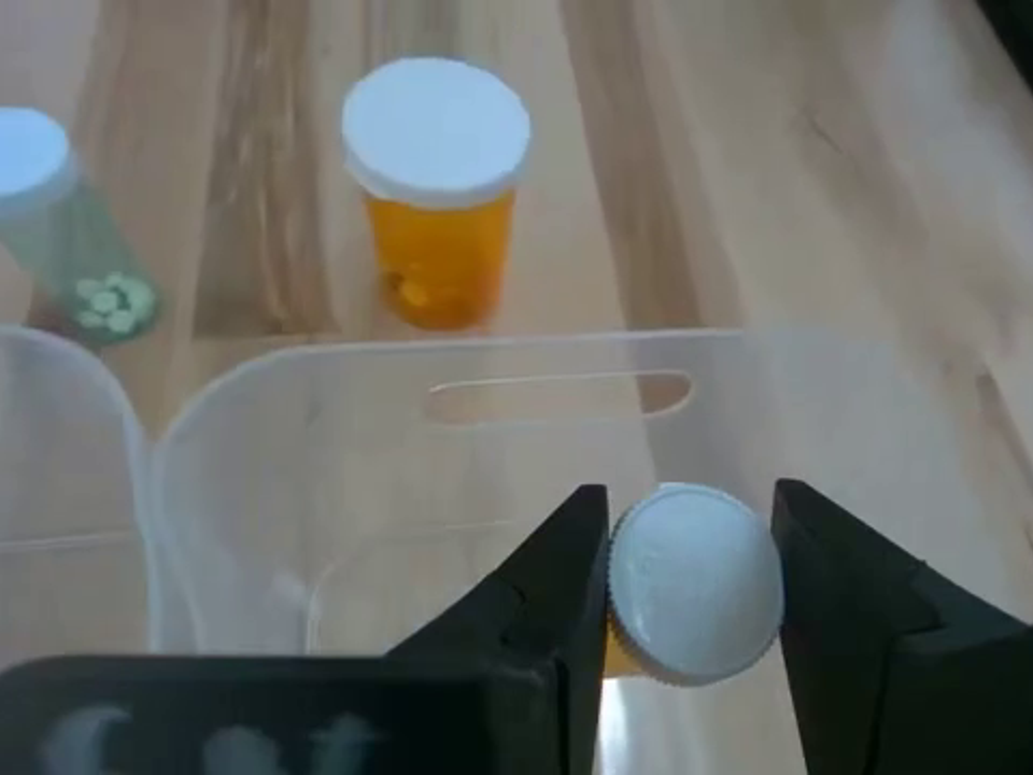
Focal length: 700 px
Query: Would choosing the bottle @ 5,173 be an error if the request was for whichever of the bottle @ 5,173 and the white cap @ 435,117 is further left in the image?
(A) no
(B) yes
Result: (A)
Query: If the gripper were directly over the white cap @ 435,117 but should be over the bottle @ 5,173, which way should it shift to correct the error, left or right?
(A) right
(B) left
Result: (B)
